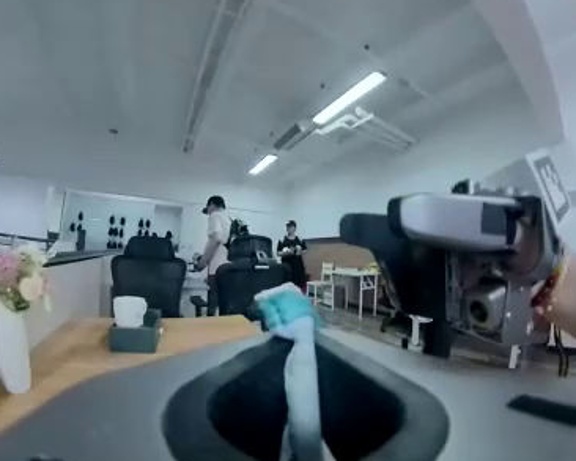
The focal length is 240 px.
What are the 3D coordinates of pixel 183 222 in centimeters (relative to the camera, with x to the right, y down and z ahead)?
(-239.4, -16.0, 517.9)

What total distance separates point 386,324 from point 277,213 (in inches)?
151.82

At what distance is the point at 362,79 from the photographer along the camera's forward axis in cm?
212.9

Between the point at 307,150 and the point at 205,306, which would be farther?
the point at 307,150

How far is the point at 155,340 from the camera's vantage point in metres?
0.660

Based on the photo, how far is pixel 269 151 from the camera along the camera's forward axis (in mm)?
4179

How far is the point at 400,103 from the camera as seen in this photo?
285.0 cm

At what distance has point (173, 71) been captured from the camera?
9.121 feet

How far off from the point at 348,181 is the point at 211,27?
335.8 centimetres

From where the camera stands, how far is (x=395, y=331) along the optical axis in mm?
2836

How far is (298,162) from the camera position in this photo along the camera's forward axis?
501.8 cm

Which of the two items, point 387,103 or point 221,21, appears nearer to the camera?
point 221,21

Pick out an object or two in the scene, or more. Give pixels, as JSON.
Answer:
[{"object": "pouch", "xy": [306, 430]}]

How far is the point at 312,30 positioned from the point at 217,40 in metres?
1.104

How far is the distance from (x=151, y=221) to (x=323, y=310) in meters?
4.274

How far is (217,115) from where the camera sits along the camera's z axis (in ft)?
12.565

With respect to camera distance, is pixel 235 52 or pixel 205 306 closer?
pixel 205 306

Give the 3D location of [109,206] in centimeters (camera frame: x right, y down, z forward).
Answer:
(-407.1, -47.9, 467.4)
